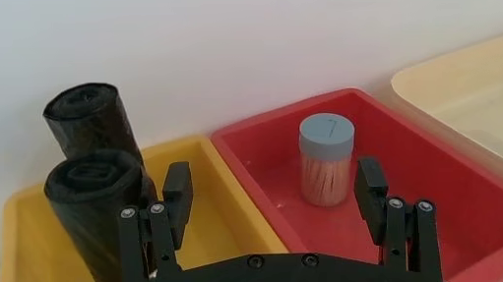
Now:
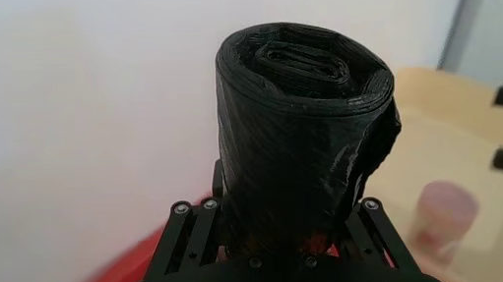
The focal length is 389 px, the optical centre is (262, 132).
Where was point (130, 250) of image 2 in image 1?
[251, 115]
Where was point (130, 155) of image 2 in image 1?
[256, 35]
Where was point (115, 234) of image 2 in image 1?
[241, 97]
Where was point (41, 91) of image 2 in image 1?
out of view
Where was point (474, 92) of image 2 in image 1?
out of view
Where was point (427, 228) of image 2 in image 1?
out of view
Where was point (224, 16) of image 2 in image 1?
out of view
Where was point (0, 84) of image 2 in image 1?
out of view
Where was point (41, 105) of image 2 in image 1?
out of view
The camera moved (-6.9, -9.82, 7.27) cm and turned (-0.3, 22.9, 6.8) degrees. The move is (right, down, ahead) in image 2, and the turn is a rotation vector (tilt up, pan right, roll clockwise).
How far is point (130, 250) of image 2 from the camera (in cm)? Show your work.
Same point in image 1: (251, 115)
Lens distortion: small
Corrected for the turn = (251, 115) rotated by (0.3, -22.9, -6.8) degrees = (83, 123)
Disparity in y = 123 - 250 = -127 px
Pixels from centre = 123 - 132 = -9 px
Depth = (focal length · move down - pixels from centre · move ahead) / disparity = (389 · (-9.82) - (-9) · 7.27) / (-127) = (-3819.98 - (-65.43)) / (-127) = -3754.55 / (-127) = 29.6 cm
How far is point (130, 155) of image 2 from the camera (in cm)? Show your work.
Same point in image 1: (256, 35)
Lens distortion: small
Corrected for the turn = (256, 35) rotated by (0.3, -22.9, -6.8) degrees = (77, 35)
Disparity in y = 35 - 155 = -120 px
Pixels from centre = 35 - 132 = -97 px
Depth = (focal length · move down - pixels from centre · move ahead) / disparity = (389 · (-9.82) - (-97) · 7.27) / (-120) = (-3819.98 - (-705.19)) / (-120) = -3114.79 / (-120) = 26.0 cm
